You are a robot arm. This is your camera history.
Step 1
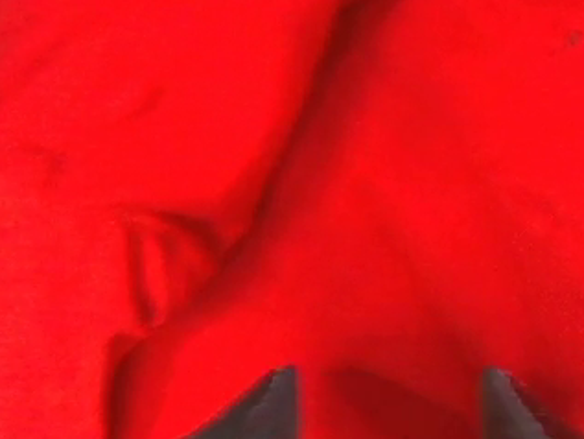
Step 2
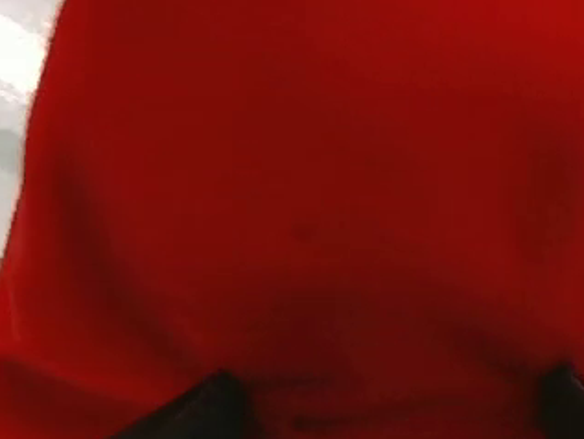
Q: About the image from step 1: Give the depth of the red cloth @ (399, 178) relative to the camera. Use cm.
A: Its depth is about 14.9 cm.
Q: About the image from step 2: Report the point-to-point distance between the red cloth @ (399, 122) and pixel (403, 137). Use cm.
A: I get 0.3 cm.
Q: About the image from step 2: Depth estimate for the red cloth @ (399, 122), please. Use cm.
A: It's about 12.5 cm away.
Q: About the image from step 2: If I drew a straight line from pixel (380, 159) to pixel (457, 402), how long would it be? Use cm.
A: They're about 5.1 cm apart.
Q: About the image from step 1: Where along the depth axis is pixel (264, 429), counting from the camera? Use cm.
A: About 11.1 cm.
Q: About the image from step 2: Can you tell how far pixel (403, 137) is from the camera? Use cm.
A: 12.5 cm from the camera.
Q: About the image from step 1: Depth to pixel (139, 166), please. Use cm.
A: Around 16.1 cm.
